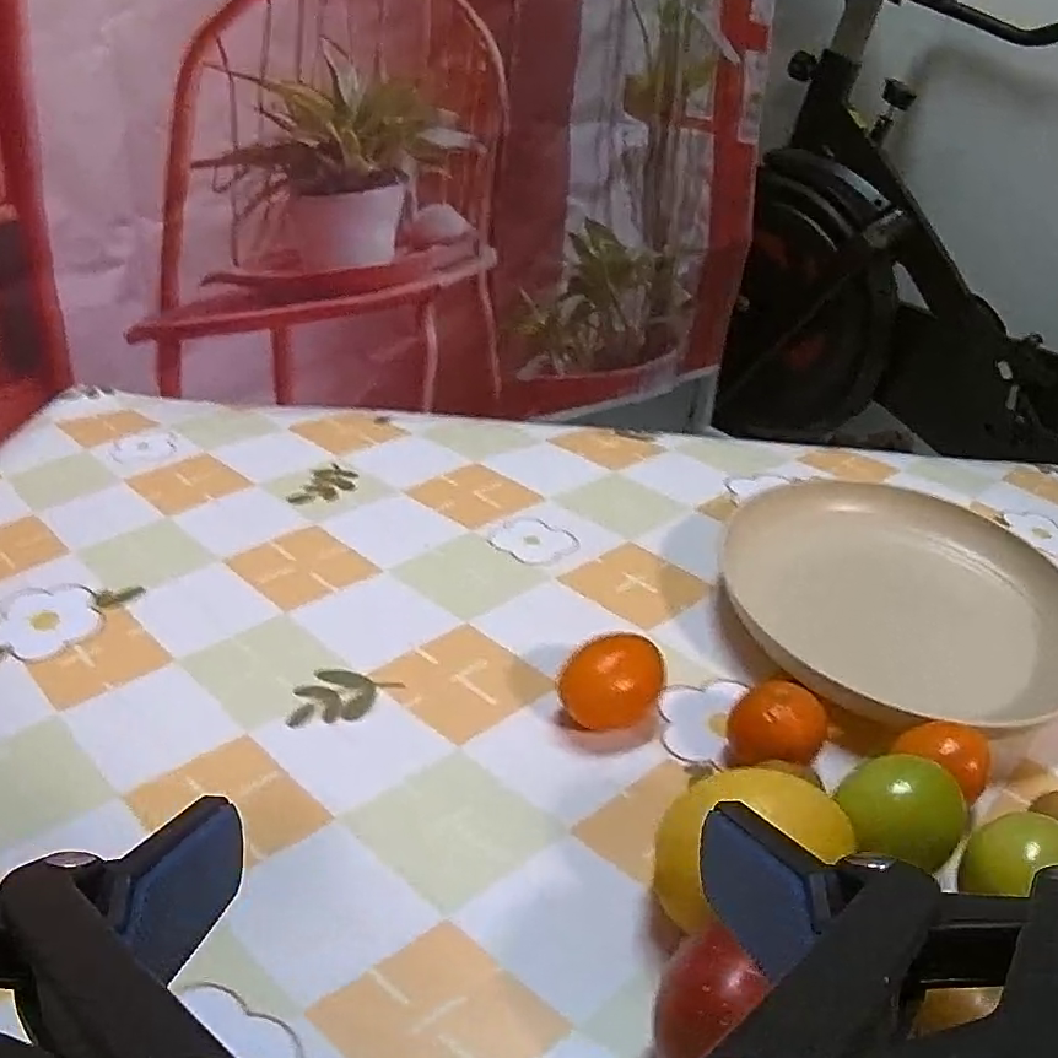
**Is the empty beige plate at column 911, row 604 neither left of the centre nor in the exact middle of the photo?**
Yes.

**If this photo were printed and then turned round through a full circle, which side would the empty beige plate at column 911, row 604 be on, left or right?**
Right.

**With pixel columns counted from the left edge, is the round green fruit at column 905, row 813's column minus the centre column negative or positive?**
Positive.

